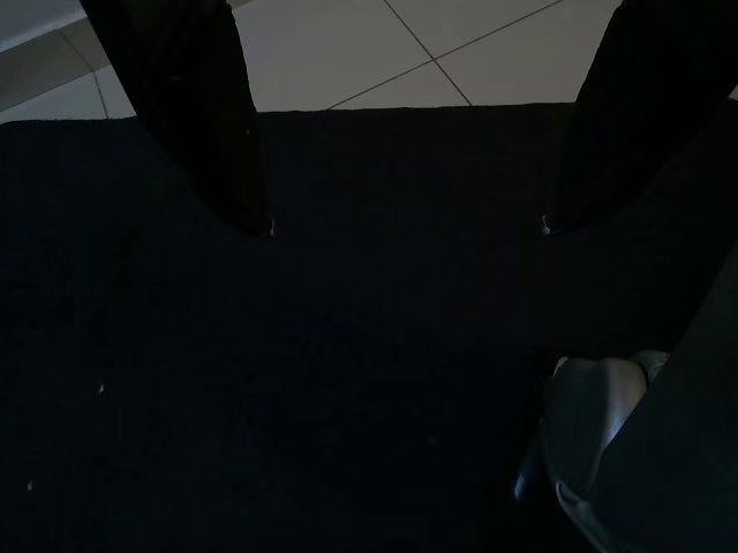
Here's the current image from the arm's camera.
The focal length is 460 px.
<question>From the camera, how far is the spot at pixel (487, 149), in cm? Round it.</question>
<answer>38 cm</answer>
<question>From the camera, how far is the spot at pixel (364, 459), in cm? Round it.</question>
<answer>31 cm</answer>
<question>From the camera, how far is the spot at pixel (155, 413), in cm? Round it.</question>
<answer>33 cm</answer>
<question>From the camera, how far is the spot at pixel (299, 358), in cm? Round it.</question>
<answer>33 cm</answer>
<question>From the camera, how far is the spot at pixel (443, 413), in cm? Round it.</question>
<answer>31 cm</answer>
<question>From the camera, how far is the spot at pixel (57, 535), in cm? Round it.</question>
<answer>30 cm</answer>
